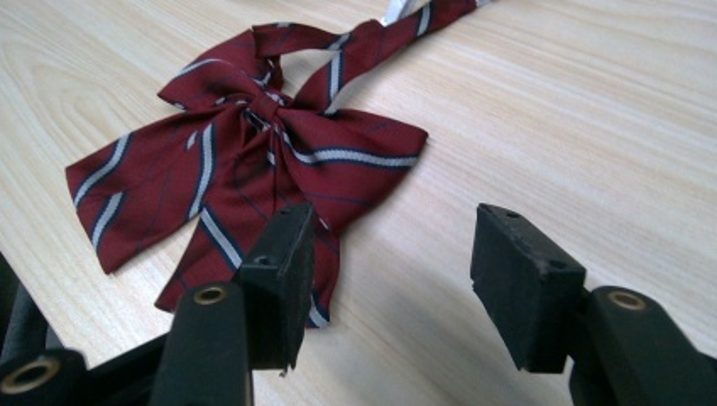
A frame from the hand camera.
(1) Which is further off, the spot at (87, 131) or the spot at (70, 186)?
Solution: The spot at (87, 131)
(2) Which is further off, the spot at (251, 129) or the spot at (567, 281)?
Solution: The spot at (251, 129)
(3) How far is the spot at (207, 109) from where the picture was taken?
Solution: 7 inches
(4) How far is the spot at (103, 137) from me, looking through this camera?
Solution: 7 inches
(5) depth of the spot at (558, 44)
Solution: 7 inches
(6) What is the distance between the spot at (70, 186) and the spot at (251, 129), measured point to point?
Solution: 3 inches
